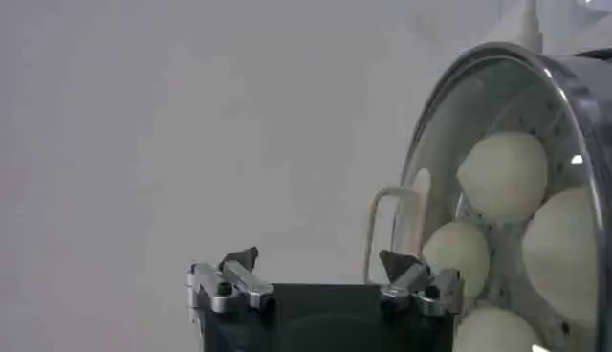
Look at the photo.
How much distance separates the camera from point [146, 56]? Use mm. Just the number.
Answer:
624
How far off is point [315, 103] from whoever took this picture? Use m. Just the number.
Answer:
0.61
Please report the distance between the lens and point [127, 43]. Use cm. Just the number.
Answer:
62
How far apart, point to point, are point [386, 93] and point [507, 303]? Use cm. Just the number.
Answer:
43
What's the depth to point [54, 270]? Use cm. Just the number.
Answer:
62
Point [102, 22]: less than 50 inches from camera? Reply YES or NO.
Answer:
YES.
